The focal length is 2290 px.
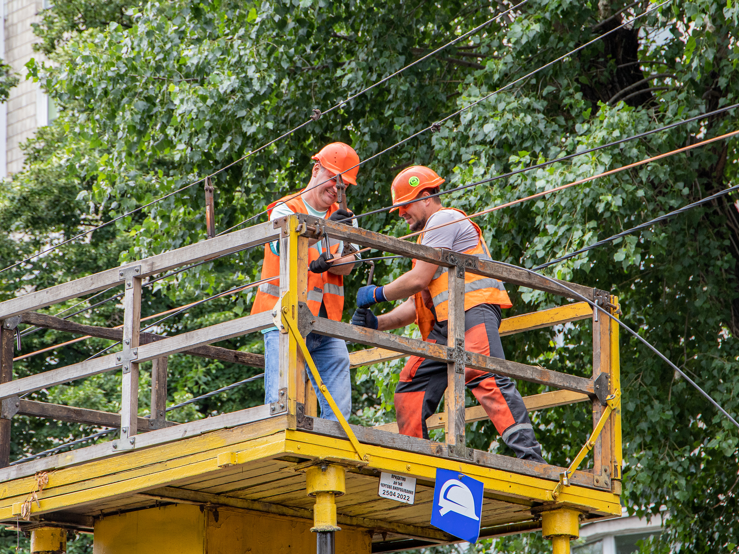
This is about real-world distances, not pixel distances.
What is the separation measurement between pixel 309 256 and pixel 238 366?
872 inches

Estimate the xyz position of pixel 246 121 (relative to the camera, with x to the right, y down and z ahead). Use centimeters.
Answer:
(-119, -152, 2227)

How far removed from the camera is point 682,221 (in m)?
19.8

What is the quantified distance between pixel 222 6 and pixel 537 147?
4.82m

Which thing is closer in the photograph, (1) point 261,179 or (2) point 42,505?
(2) point 42,505

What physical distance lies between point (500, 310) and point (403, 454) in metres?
1.85

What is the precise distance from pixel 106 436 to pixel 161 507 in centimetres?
2242

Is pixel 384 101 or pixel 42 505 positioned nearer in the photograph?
pixel 42 505

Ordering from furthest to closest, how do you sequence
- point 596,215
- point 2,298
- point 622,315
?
point 2,298
point 622,315
point 596,215

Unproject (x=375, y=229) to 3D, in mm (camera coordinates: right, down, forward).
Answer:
(61, -464, 22204)

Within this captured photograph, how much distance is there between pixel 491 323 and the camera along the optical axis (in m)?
12.2

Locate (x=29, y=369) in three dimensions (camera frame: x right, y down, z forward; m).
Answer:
(-5.04, 1.36, 33.88)

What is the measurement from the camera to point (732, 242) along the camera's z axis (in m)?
21.2

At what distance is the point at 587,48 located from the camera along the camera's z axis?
70.4ft

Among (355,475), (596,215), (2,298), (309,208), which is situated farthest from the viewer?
(2,298)

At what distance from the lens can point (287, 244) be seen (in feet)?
33.1

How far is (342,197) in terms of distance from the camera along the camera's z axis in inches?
491

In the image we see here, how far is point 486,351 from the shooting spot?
39.4 feet

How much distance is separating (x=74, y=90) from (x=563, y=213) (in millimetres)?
7931

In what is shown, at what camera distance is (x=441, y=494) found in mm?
10784

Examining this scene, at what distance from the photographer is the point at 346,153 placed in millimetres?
12906

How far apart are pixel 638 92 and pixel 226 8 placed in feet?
14.0

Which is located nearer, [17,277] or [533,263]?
[533,263]
